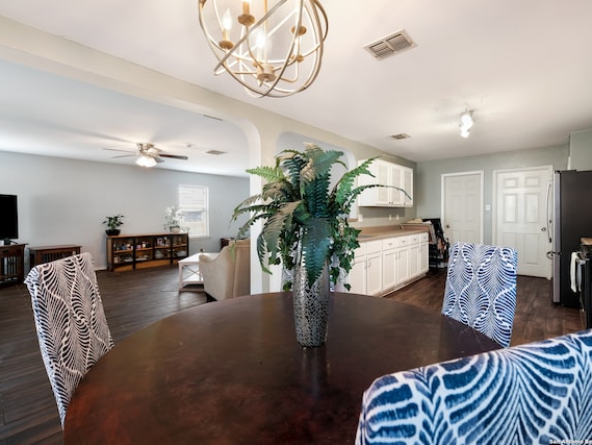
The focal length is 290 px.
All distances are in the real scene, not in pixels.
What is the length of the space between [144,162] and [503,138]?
5.60m

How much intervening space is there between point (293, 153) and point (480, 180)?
19.1 feet

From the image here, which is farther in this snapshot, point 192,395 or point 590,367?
point 192,395

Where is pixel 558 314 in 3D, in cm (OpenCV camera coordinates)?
(302, 105, 318)

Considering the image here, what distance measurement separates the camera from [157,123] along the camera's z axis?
150 inches

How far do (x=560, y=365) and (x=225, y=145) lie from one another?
5069mm

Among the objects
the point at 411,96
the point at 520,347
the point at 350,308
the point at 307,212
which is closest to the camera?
the point at 520,347

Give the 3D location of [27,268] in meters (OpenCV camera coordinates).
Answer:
(-5.03, 0.86, 5.57)

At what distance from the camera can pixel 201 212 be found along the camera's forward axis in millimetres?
8260

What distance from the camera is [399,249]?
4.31 metres

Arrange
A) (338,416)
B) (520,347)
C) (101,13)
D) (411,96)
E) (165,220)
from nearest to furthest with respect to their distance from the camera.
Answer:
(520,347)
(338,416)
(101,13)
(411,96)
(165,220)

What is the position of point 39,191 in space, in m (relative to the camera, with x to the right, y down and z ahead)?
(-4.97, -0.61, 5.74)

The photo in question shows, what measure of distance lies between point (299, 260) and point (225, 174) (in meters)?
7.87

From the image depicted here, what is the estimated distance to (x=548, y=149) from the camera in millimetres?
4876

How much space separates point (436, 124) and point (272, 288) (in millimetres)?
2928

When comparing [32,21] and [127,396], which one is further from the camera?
[32,21]

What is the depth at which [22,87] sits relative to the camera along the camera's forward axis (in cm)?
276

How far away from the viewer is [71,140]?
4.56m

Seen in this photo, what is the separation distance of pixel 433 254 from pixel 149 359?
578cm

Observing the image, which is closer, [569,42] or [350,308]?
[350,308]

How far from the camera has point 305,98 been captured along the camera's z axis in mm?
2859

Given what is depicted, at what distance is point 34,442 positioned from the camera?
1.57 meters

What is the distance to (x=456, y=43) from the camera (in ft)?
6.32
